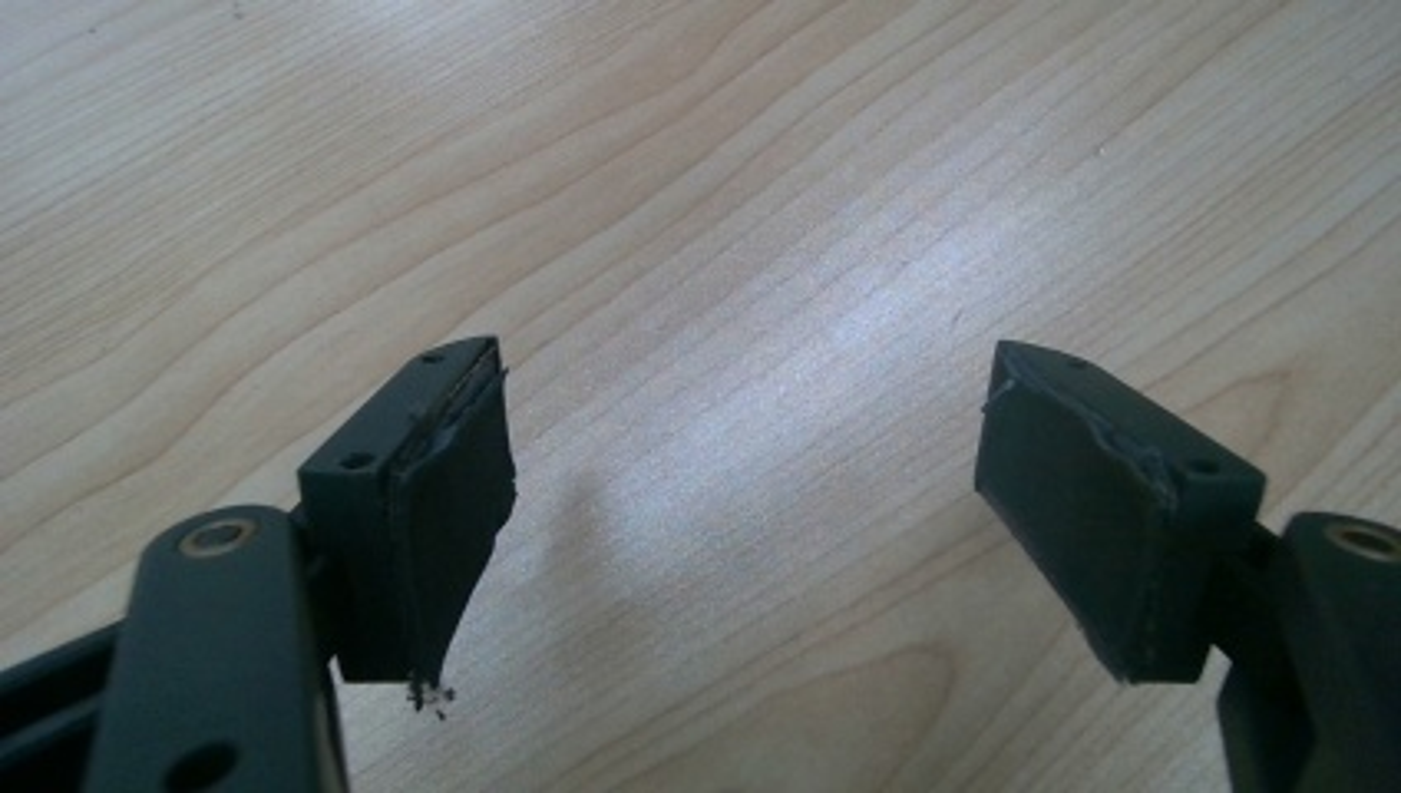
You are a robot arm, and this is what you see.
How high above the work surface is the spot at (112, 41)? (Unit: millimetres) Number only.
0
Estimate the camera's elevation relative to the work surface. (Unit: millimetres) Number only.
121
